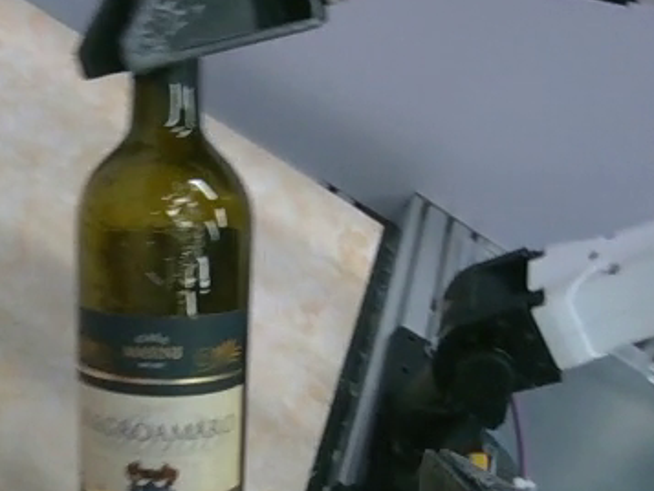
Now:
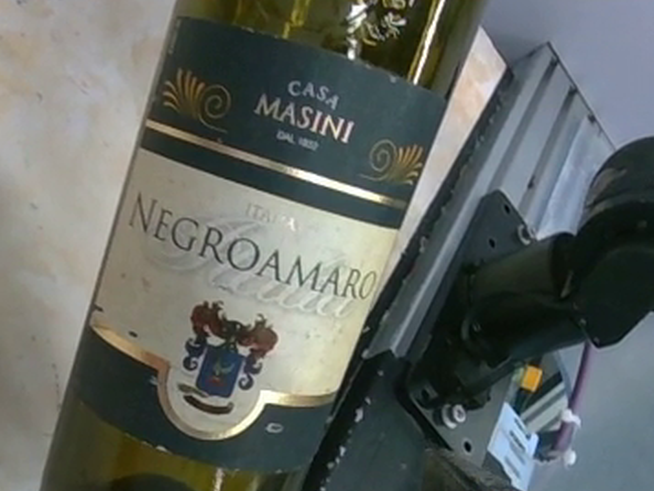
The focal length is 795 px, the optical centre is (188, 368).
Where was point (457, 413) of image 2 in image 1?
out of view
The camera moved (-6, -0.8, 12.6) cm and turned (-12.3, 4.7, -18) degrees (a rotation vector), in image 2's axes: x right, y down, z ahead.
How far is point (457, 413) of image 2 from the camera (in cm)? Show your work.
Match in image 1: out of view, so can't triangulate
Depth: about 42.6 cm
